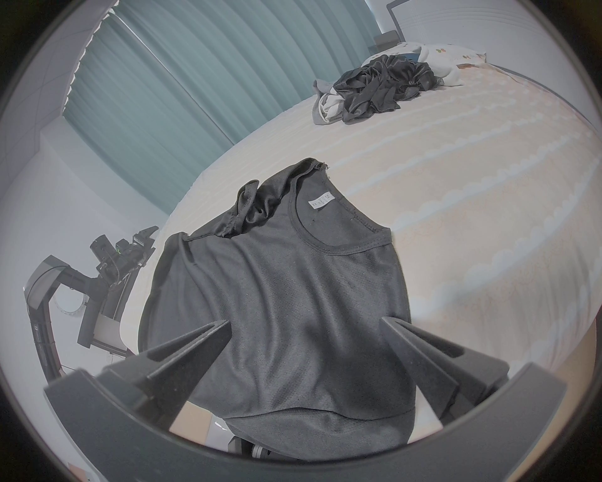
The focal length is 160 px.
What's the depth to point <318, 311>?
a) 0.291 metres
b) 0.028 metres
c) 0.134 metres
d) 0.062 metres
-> c
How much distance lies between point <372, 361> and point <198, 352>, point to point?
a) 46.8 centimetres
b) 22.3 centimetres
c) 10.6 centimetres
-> c
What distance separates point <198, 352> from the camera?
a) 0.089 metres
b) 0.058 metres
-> b
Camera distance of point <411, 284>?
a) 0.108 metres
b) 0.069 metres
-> a
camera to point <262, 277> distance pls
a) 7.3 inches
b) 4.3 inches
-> a
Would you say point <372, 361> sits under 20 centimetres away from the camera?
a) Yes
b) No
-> a
